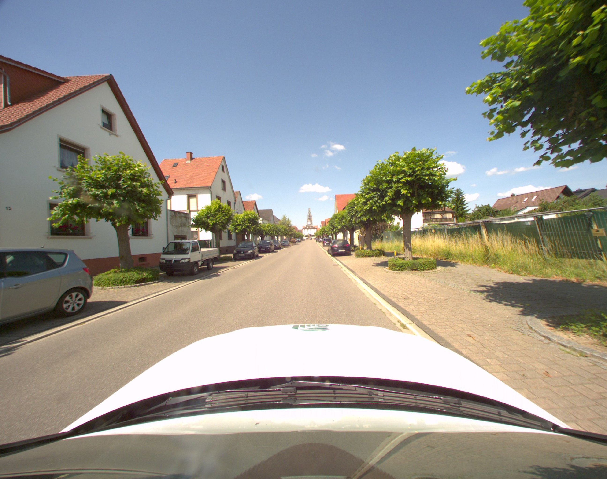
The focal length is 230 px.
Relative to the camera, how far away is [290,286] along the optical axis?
742cm

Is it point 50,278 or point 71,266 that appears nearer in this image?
point 50,278

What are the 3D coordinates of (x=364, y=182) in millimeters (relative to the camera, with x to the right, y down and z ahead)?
(2485, -2401, 9930)

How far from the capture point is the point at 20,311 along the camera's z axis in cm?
437

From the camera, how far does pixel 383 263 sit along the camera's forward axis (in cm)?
1264

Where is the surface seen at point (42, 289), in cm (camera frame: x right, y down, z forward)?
(-542, 104, 463)

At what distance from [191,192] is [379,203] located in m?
21.5

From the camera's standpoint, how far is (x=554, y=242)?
24.2 feet

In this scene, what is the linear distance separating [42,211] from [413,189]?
14.7 meters

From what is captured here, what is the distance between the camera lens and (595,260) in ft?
21.4

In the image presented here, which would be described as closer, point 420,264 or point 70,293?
point 70,293

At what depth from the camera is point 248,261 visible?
17.6m

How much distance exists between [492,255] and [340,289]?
277 inches

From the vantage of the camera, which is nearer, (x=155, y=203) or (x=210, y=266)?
(x=155, y=203)

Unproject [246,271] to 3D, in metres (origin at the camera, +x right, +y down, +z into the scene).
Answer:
(-3.11, 1.70, 11.60)

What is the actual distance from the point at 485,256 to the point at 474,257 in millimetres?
516

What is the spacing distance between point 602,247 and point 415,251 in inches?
384

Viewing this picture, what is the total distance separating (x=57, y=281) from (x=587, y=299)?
429 inches

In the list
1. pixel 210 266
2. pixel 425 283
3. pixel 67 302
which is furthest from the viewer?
pixel 210 266

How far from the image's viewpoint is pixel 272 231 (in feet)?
113

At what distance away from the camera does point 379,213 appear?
1017 cm

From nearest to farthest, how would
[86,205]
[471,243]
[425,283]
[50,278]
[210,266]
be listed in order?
[50,278] < [425,283] < [86,205] < [471,243] < [210,266]

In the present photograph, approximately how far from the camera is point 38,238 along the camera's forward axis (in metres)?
8.87
